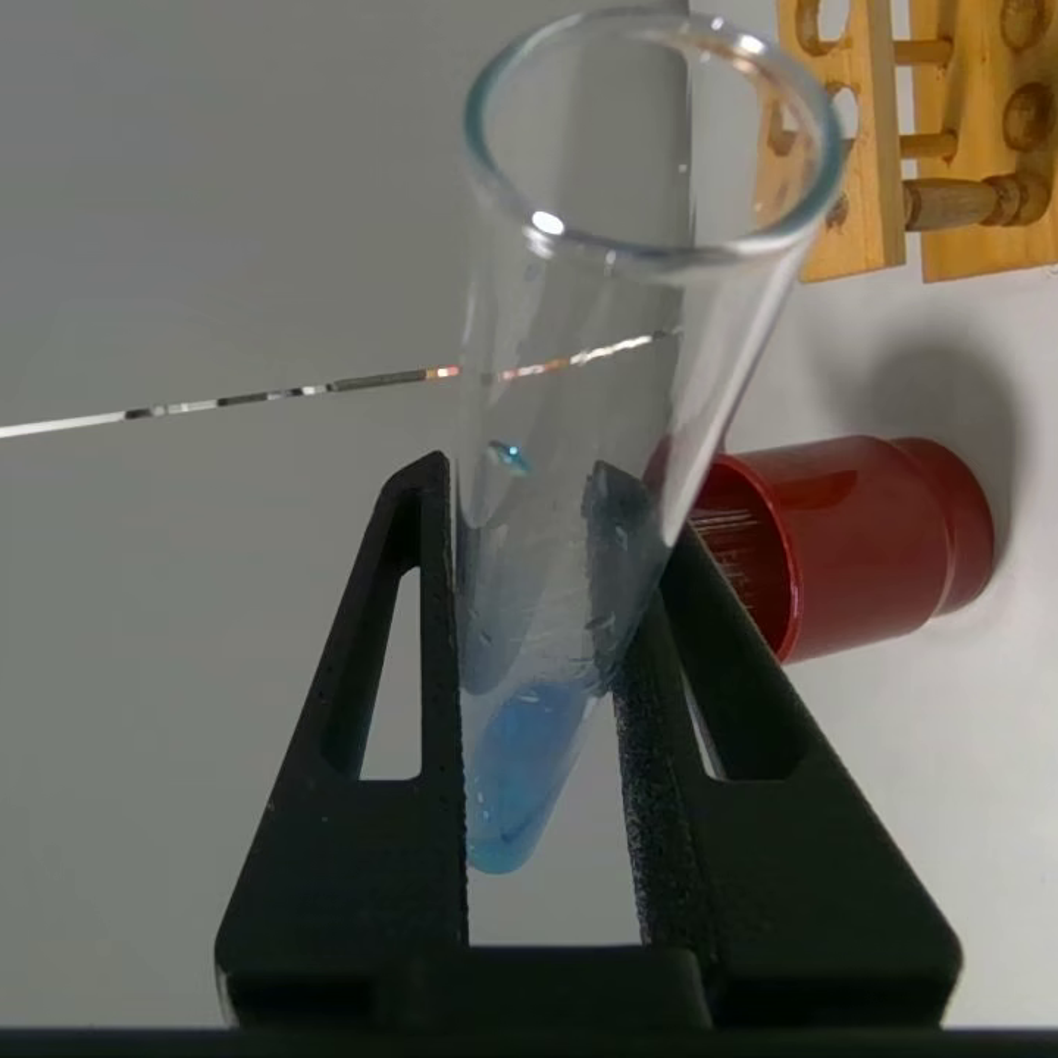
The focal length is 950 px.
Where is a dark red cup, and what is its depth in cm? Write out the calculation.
Location: (845, 523)
Endpoints: (822, 441), (872, 641)
Size in pixels = √((872 - 822)² + (641 - 441)²) = 206 px
Real size ≈ 7.3 cm
Depth = focal length · real size / size in pixels = 950 · 7.3 / 206 = 33.7 cm
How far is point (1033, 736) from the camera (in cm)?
33.9
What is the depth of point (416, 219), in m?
0.44
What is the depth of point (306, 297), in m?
0.43
